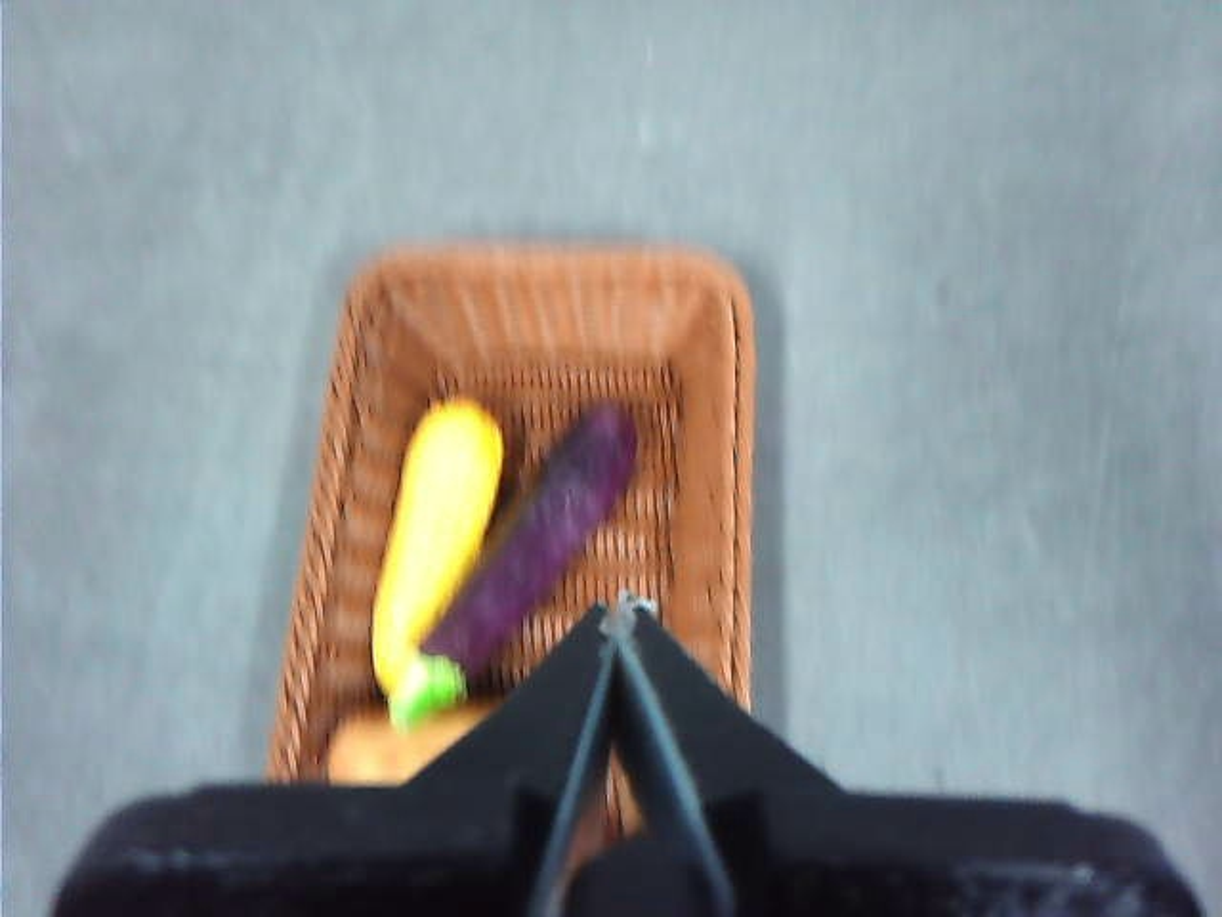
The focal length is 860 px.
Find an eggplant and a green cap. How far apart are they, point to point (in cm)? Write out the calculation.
Eggplant: pixel (587, 472), depth ≈ 39.0 cm
Green cap: pixel (430, 682), depth ≈ 35.4 cm
Offset across the image ≈ 10.6 cm
Depth offset = 39.0 - 35.4 = 3.6 cm
Total distance = √(offset across the image² + depth offset²) = √(10.6² + 3.6²) = 11.2 cm
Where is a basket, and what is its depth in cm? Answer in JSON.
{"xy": [541, 333], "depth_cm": 44.3}
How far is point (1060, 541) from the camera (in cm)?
43.2
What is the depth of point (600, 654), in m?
0.109
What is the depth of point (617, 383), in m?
0.450
